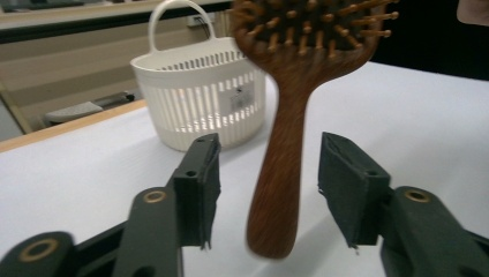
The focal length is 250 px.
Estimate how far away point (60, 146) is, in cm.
33.7
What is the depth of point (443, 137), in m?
0.285
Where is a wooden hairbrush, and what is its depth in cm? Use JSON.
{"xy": [308, 39], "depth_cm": 12.8}
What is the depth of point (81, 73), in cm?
122.0
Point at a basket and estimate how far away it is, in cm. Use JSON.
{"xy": [201, 83], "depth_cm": 24.6}
